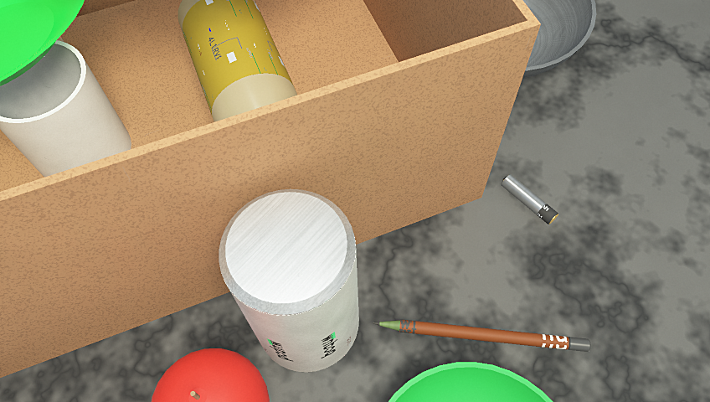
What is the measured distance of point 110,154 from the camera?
43.0 cm

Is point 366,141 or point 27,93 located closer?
point 366,141

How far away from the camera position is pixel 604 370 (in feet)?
1.224

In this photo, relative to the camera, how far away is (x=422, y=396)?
349mm

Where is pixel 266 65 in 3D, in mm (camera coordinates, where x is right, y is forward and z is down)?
(-62, 417, -94)

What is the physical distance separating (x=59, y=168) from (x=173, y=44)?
0.504 ft

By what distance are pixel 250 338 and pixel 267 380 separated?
29mm

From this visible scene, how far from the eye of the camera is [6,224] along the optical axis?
25.7 centimetres

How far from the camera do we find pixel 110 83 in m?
0.488

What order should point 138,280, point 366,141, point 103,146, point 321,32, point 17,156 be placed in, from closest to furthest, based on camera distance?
point 366,141, point 138,280, point 103,146, point 17,156, point 321,32

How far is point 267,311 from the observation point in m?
0.273

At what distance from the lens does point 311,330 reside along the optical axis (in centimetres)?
29.9

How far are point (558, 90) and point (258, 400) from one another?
331mm

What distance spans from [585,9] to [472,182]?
186 millimetres

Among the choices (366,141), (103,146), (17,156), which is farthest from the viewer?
(17,156)

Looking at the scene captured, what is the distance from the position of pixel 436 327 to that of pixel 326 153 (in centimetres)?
14.4

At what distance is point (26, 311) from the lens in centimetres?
32.3

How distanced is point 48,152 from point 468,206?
288 millimetres

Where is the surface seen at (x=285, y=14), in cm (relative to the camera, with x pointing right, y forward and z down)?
(-6.1, 52.2, -16.2)

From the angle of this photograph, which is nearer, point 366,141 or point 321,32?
point 366,141

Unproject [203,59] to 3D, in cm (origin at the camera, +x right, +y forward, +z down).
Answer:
(-10.8, 42.9, -10.2)

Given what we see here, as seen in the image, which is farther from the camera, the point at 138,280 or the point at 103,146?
the point at 103,146

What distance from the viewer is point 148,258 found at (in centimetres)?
32.6
